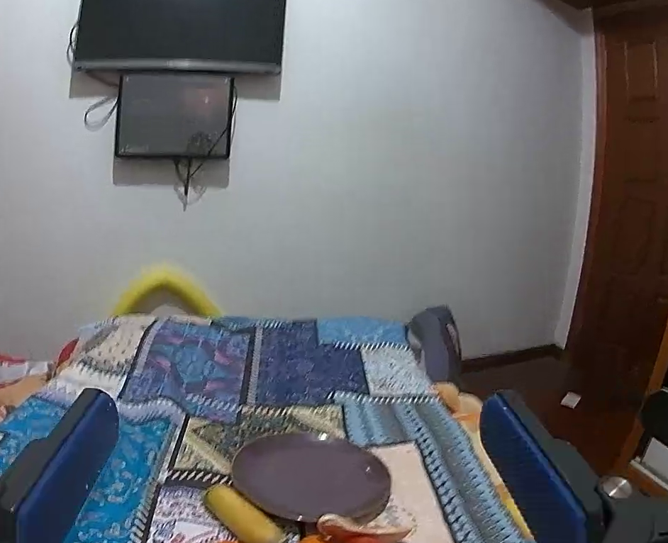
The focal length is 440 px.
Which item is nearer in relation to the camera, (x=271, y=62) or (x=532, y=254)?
(x=271, y=62)

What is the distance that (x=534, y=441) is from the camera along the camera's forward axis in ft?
0.301

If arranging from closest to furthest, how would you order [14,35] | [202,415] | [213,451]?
[213,451] < [202,415] < [14,35]

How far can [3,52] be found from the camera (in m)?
1.073

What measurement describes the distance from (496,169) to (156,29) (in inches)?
60.72

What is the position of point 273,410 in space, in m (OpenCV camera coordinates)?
(-0.093, 0.219, 0.657)

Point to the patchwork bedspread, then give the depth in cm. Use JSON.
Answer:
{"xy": [277, 370], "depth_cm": 76.7}

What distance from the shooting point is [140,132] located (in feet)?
4.191

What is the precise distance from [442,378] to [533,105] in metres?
1.381

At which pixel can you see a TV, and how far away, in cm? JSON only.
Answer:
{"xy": [181, 17], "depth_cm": 122.8}

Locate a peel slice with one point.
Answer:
[365,527]

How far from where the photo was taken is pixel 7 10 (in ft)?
3.386

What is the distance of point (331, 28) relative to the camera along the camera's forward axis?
148.3cm

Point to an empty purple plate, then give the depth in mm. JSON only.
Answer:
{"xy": [311, 476], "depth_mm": 506}

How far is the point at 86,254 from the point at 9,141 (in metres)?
0.515

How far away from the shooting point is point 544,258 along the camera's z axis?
2.143 m

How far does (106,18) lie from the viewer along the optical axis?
3.724 ft

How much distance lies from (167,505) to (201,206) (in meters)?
1.213

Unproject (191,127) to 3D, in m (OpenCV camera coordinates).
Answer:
(-0.465, -0.477, 1.335)

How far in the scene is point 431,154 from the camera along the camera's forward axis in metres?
1.752

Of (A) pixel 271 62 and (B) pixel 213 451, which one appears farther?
(A) pixel 271 62
